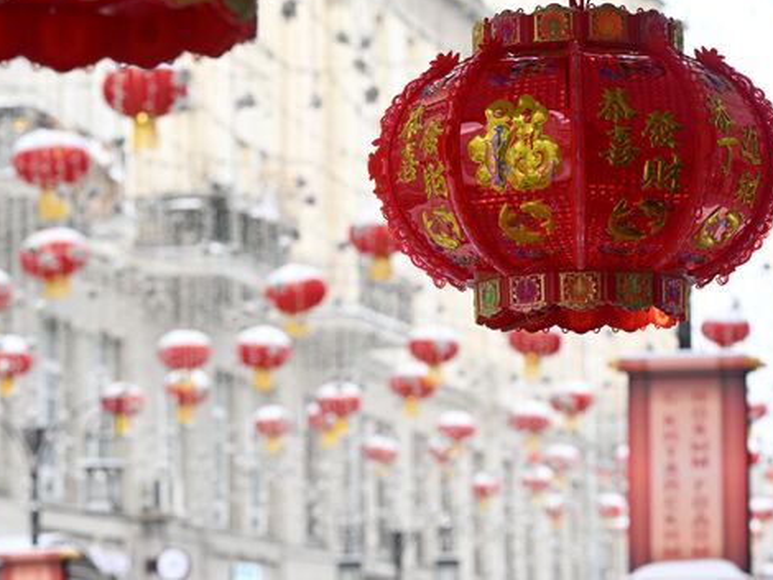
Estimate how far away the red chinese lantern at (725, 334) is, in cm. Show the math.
Opposite edges: (700, 330), (750, 331)
True size ≈ 34.0 cm
Size in the image = √((750 − 700)² + (331 − 330)²) = 50 px
Focal length ≈ 3280 px
Distance from the camera = focal length × true size ÷ size in the image = 3280 × 34.0 ÷ 50 = 2230.4 cm
